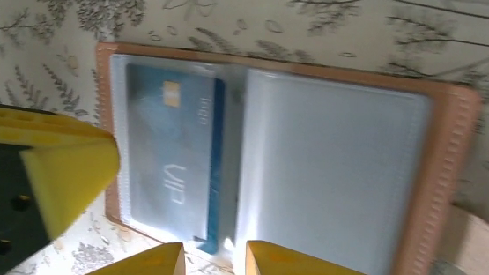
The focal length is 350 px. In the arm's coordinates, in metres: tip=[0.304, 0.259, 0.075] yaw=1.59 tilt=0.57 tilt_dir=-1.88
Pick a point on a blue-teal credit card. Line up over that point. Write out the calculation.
Blue-teal credit card: pixel (174, 107)
Where the gripper would land: (281, 187)
Offset right in the picture ≈ -0.048 m
Offset up in the picture ≈ 0.028 m
Picture right, in the arm's axes = (cos(yaw), sin(yaw)) = (cos(1.59), sin(1.59)) = (-0.019, 1.000)
Picture up, in the arm's axes = (-sin(yaw), cos(yaw)) = (-1.000, -0.019)
Move = offset right · picture right + offset up · picture up = -0.048 · (-0.019, 1.000) + 0.028 · (-1.000, -0.019) = (-0.027, -0.049) m
New position = tip + move = (0.304, 0.259) + (-0.027, -0.049) = (0.277, 0.210) m
Distance to move = √((-0.027)² + (-0.049)²) = 0.056 m
Lined up already (within 0.02 m)? 0.056 ≥ 0.02, so no
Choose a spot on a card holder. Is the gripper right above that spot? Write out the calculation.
Card holder: pixel (344, 177)
Where the gripper would land: (281, 187)
Offset right in the picture ≈ 0.023 m
Offset up in the picture ≈ 0.008 m
Picture right, in the arm's axes = (cos(yaw), sin(yaw)) = (cos(1.59), sin(1.59)) = (-0.019, 1.000)
Picture up, in the arm's axes = (-sin(yaw), cos(yaw)) = (-1.000, -0.019)
Move = offset right · picture right + offset up · picture up = 0.023 · (-0.019, 1.000) + 0.008 · (-1.000, -0.019) = (-0.008, 0.023) m
New position = tip + move = (0.304, 0.259) + (-0.008, 0.023) = (0.296, 0.282) m
Distance to move = √((-0.008)² + 0.023²) = 0.024 m
Lined up (within 0.02 m)? 0.024 ≥ 0.02, so no
